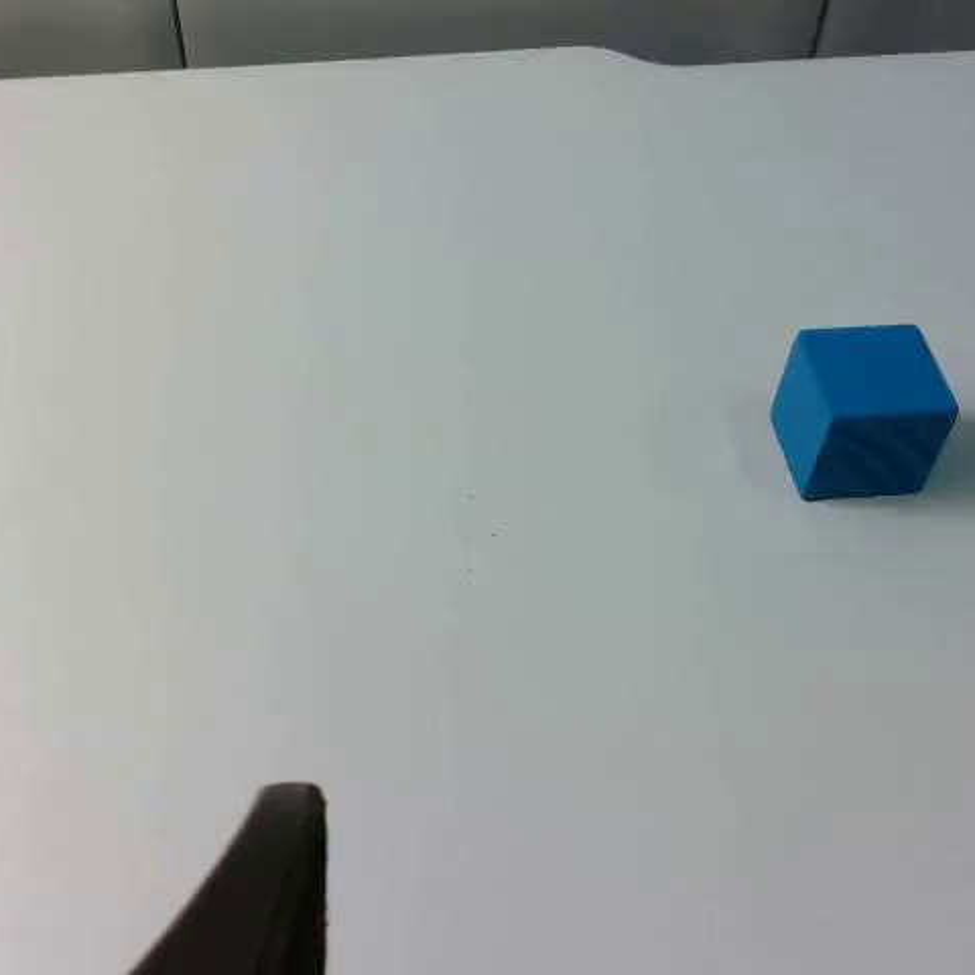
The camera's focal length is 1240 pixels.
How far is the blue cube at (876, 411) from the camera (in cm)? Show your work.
Actual size ≈ 7.8 cm
Opposite edges: (770, 418), (957, 406)
Size in the image = √((957 - 770)² + (418 - 406)²) = 187 px
Distance = focal length · actual size / size in the image = 1240 · 7.8 / 187 = 51.7 cm
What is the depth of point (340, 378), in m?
0.580
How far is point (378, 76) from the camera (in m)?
0.755
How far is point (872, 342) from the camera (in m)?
0.507
